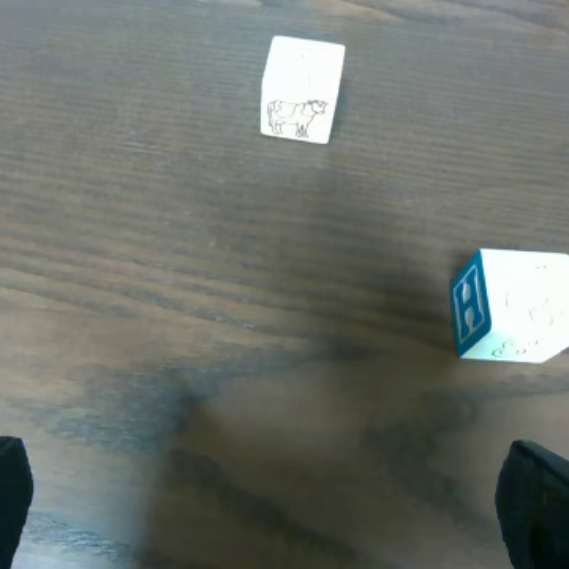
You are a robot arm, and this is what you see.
Ignore everything else; how wide is the cow-drawing cube?

Roughly 3.1cm

From this vantage point, how far off is the cow-drawing cube?

Roughly 20.2cm

